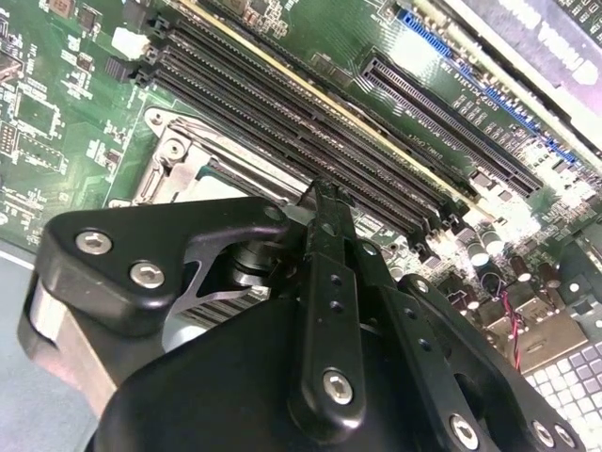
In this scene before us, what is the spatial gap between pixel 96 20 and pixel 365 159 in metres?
0.115

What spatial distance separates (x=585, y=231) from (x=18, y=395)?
272 mm

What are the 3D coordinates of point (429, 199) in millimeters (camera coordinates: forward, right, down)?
(165, 58, -11)

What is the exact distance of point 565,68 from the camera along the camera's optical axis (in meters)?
0.071

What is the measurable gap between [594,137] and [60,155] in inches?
7.75

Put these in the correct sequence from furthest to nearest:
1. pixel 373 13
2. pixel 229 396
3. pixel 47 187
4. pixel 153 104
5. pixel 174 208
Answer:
pixel 47 187 → pixel 153 104 → pixel 373 13 → pixel 174 208 → pixel 229 396

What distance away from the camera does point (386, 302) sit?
0.092 m

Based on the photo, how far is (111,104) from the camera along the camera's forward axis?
15.5 centimetres

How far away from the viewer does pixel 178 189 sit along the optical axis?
16.9 cm

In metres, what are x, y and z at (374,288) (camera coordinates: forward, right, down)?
(0.099, 0.020, 0.017)

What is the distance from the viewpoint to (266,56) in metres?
0.136

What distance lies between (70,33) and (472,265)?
20.6 cm

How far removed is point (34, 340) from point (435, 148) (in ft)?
0.487

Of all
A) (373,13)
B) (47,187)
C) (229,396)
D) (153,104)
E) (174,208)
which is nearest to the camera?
(229,396)

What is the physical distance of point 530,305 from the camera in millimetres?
186

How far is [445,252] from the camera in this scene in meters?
0.165

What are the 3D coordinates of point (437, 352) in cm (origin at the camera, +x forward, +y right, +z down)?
(8.0, 3.0, 2.8)

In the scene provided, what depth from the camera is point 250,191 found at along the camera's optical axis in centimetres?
17.1

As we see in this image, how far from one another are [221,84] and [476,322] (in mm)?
177

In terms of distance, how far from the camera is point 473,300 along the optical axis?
19.3 cm

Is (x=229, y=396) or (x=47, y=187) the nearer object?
(x=229, y=396)

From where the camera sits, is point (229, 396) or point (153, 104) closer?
point (229, 396)

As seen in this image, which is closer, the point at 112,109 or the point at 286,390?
the point at 286,390
